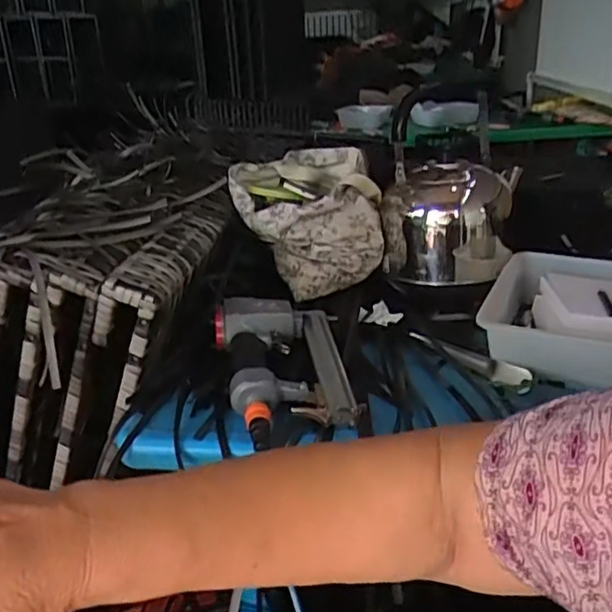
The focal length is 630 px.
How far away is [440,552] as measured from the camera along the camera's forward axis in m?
0.362

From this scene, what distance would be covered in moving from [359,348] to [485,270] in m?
0.244

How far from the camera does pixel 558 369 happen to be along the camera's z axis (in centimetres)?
73.7

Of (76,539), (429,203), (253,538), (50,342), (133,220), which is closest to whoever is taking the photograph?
(76,539)

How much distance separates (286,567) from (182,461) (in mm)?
374

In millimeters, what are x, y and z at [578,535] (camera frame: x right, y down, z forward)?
(122, 103, 282)

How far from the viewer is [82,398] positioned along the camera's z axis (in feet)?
2.515

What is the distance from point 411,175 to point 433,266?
207 mm

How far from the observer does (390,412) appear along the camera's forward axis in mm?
717

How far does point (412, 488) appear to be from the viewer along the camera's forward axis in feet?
1.140

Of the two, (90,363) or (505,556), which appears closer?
(505,556)

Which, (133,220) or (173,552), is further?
(133,220)

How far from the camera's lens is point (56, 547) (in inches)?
10.58

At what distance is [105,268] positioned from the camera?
737 mm

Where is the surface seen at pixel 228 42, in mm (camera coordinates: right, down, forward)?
(-327, -1106, 2644)

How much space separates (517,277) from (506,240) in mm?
230

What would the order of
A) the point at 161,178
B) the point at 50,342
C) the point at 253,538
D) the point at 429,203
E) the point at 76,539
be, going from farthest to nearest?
the point at 161,178 → the point at 429,203 → the point at 50,342 → the point at 253,538 → the point at 76,539

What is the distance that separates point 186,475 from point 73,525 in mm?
62

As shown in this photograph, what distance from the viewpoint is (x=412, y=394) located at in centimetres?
74.6

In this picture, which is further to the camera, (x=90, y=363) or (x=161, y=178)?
(x=161, y=178)

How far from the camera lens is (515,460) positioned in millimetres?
311

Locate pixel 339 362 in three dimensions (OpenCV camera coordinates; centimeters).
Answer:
(4.1, 6.9, 76.4)

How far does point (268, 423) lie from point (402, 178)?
44.9 cm
